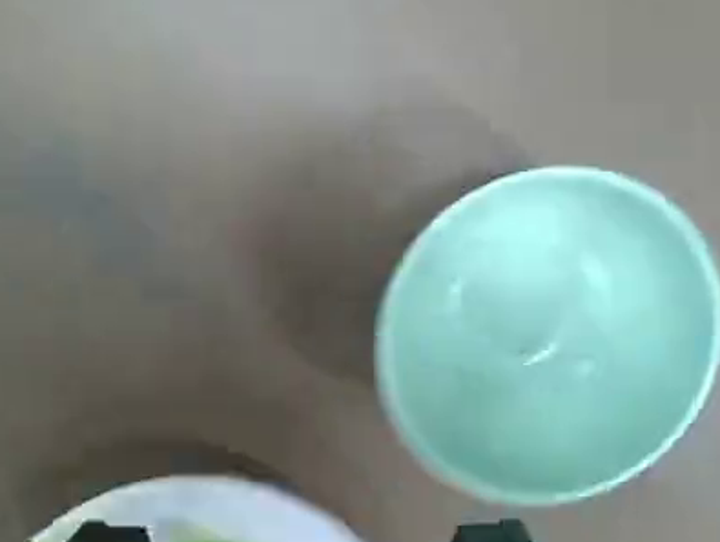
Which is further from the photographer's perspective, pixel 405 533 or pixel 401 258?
pixel 405 533

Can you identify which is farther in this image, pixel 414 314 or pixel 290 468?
pixel 290 468

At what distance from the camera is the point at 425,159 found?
0.287 metres

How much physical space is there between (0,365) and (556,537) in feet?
0.854

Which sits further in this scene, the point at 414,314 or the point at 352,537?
the point at 352,537

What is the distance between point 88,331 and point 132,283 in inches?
1.10

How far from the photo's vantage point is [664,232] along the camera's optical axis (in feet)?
0.906

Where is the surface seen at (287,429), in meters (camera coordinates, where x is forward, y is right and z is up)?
(0.305, -0.032, -0.070)

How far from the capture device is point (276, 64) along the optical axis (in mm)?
276

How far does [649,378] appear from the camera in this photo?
0.903ft

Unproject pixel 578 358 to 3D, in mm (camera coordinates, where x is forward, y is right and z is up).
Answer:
(290, 90, -36)

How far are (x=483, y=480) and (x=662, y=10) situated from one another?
0.195 metres

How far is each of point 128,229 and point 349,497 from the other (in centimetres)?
15.1

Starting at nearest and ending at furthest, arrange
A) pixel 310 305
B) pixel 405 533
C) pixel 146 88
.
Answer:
pixel 146 88, pixel 310 305, pixel 405 533

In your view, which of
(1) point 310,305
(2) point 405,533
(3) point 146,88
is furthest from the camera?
(2) point 405,533

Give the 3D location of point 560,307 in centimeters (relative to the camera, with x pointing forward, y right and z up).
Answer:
(29.2, 8.3, -1.5)

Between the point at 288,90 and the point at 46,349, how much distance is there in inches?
5.75

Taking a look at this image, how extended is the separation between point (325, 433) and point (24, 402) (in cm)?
12.9

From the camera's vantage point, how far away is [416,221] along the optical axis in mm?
291

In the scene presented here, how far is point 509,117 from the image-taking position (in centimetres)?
28.6

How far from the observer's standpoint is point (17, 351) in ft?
0.950

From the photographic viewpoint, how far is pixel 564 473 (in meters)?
0.265

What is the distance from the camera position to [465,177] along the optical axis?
289 mm
